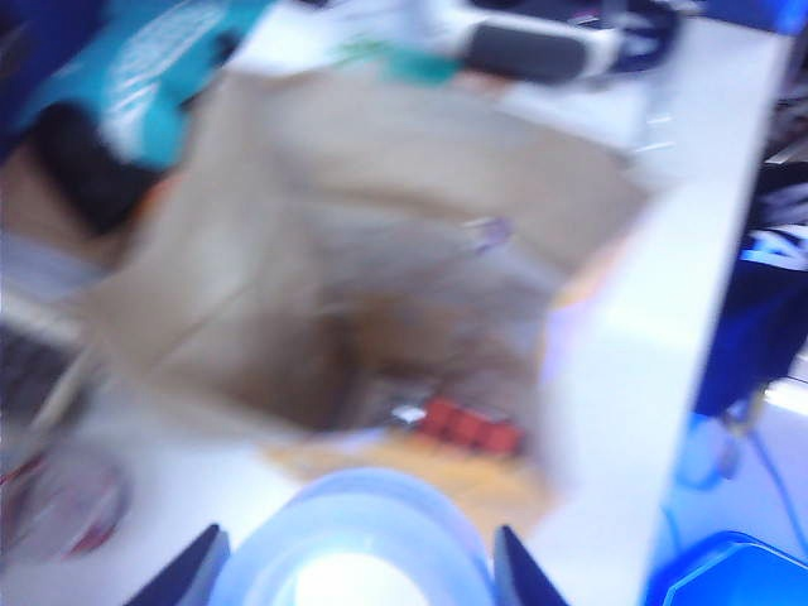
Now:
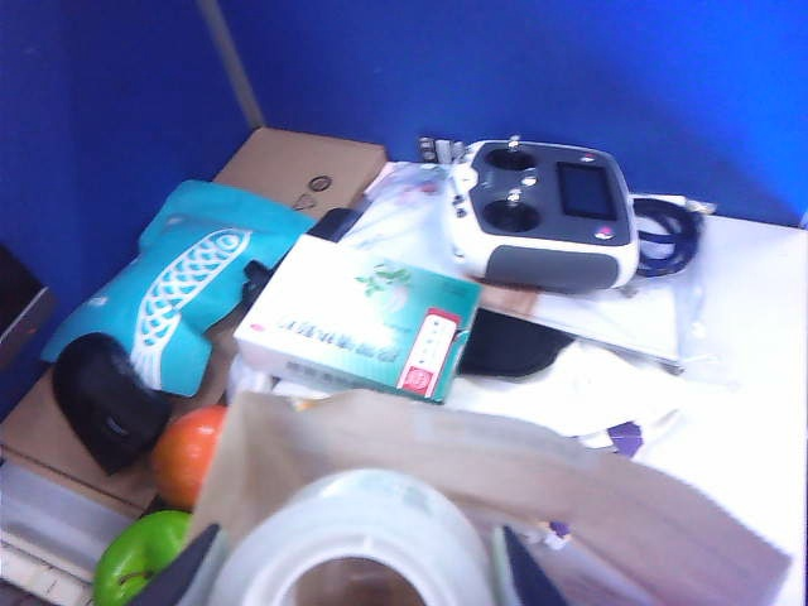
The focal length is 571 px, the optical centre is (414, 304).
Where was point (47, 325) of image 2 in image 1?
[16, 92]
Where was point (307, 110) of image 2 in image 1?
out of view
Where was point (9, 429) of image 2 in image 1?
out of view
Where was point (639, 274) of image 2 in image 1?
[615, 68]
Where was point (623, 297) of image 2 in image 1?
[595, 90]
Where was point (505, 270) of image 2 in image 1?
[485, 51]
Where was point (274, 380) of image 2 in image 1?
hidden
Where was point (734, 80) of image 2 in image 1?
out of view
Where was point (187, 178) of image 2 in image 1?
out of view
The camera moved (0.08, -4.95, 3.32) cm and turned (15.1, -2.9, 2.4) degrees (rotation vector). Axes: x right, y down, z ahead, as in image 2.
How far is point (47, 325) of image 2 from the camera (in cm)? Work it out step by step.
In image 1: (16, 92)
Lens distortion: small
Without the rotation = (16, 92) rotated by (-15.1, 2.9, -2.4) degrees = (73, 270)
Parallax in y = 270 - 325 = -55 px
Pixels from centre = 270 - 304 = -34 px
Depth = (focal length * move down - pixels from centre * move ahead) / parallax = (571 * (-4.95) - (-34) * 3.32) / (-55) = (-2826.45 - (-112.88)) / (-55) = -2713.57 / (-55) = 49.3 cm
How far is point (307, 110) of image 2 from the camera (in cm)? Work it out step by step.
In image 1: out of view, so can't triangulate
Depth by eye: about 66.8 cm
